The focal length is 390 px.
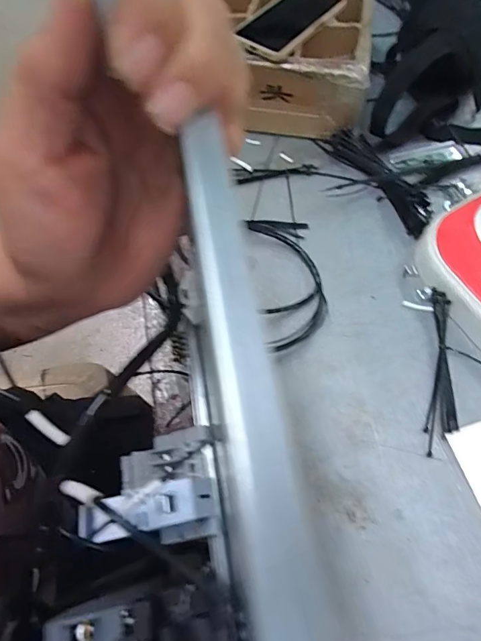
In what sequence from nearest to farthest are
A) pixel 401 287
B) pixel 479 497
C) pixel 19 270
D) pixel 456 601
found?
pixel 19 270 → pixel 456 601 → pixel 479 497 → pixel 401 287

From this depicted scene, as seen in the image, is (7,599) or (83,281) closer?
(83,281)

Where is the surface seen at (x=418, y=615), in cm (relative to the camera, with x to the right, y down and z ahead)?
(14.3, 23.5, 31.8)

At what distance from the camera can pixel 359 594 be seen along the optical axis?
0.326m

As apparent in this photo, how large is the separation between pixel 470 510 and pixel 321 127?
49.6 centimetres

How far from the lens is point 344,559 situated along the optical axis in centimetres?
33.7

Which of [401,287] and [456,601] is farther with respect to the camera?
[401,287]

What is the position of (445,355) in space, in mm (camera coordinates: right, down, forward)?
(216, 36, 405)

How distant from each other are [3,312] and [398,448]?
34.3 cm

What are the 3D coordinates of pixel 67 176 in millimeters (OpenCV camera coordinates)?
(-60, -51, 137)

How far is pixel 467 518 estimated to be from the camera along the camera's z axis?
34.5 cm

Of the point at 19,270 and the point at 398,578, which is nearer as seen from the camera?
the point at 19,270

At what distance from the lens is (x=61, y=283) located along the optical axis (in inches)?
6.47

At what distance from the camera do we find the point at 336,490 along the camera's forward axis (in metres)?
0.361

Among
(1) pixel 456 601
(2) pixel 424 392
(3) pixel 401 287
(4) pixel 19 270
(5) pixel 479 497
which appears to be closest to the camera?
(4) pixel 19 270

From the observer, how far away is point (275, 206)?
19.57 inches

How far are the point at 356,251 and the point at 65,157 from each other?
40.3cm

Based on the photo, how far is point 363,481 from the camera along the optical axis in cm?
36.3

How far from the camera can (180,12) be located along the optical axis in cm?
11.5

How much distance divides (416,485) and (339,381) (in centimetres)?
11.5

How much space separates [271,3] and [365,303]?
436mm

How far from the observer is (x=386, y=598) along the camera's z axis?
32.5 cm

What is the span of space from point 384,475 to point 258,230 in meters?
0.299
